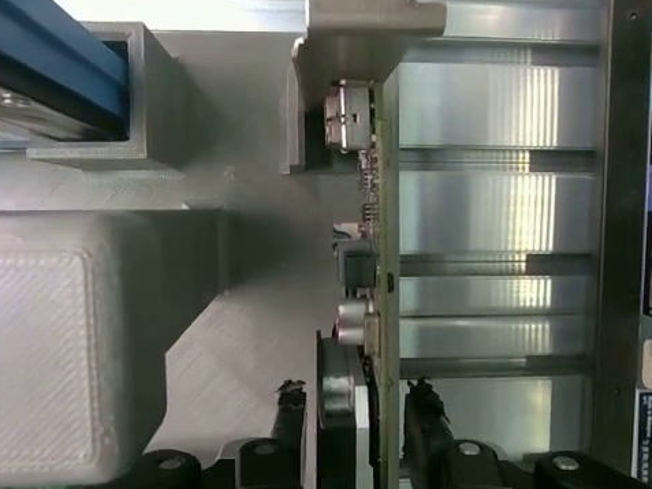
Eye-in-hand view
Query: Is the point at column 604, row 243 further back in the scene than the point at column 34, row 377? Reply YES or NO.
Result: YES
